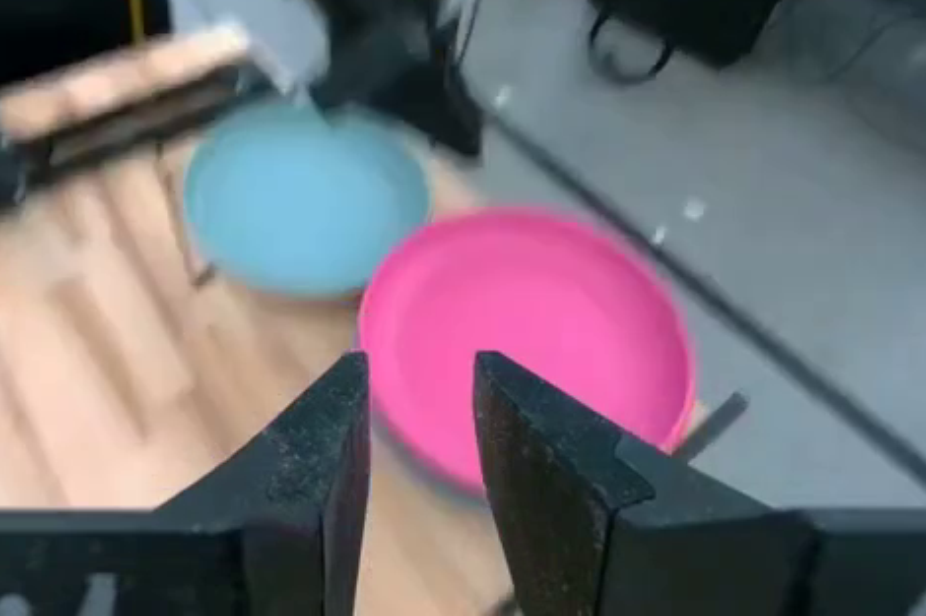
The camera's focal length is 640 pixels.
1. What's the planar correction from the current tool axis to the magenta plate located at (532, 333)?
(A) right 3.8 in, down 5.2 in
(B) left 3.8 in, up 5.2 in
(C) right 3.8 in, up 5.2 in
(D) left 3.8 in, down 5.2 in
A
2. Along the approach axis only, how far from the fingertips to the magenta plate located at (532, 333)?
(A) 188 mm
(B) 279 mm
B
